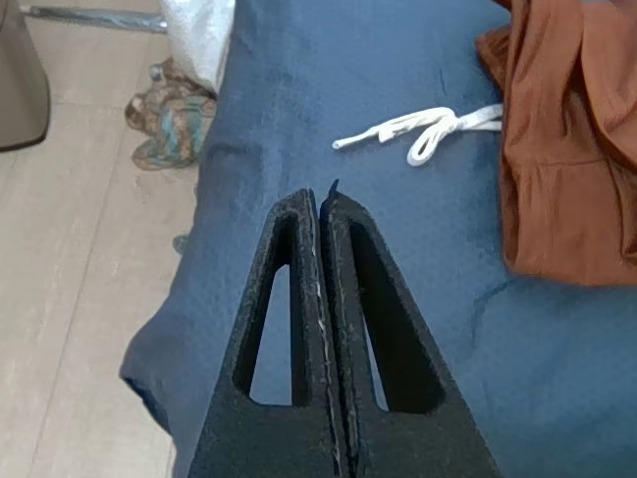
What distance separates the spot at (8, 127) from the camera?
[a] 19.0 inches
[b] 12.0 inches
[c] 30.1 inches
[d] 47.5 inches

d

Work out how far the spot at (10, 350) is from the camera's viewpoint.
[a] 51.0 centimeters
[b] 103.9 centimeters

b

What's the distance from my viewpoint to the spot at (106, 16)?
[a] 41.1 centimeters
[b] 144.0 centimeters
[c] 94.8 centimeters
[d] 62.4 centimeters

b

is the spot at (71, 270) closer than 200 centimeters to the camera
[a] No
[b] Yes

b

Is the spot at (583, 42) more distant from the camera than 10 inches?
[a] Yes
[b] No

a

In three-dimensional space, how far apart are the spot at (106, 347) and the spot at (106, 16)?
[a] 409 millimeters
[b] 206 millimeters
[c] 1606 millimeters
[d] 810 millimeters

d

